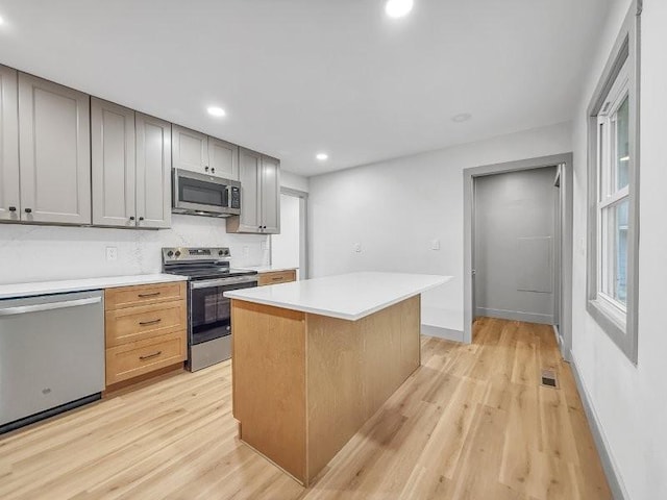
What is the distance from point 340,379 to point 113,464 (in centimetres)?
129

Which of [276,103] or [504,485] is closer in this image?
[504,485]

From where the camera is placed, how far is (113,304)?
229 cm

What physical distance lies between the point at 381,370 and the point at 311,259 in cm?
308

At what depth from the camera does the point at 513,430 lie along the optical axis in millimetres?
1851

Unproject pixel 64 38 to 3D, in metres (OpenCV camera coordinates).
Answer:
(-1.58, -1.24, 1.75)

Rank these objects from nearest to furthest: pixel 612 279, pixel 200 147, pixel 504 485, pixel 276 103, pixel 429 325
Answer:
pixel 504 485
pixel 612 279
pixel 276 103
pixel 200 147
pixel 429 325

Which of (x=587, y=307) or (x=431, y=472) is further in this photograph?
(x=587, y=307)

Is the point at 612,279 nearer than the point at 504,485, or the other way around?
the point at 504,485

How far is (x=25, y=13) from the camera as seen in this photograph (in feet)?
5.14

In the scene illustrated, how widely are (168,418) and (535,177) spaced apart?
509cm

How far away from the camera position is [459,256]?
3564 millimetres

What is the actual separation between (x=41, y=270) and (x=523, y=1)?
12.1 feet

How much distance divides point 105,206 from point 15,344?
3.72ft

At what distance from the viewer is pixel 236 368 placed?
174cm

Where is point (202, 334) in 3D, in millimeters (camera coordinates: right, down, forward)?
(-1243, 807, 2834)

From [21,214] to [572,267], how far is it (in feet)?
14.6

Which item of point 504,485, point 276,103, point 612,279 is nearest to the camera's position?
point 504,485

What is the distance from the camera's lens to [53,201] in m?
2.20

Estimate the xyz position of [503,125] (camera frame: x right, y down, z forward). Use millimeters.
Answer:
(1730, -1265, 3027)

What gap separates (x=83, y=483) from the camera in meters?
1.46

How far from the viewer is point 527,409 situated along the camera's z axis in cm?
208

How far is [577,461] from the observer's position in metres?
1.58
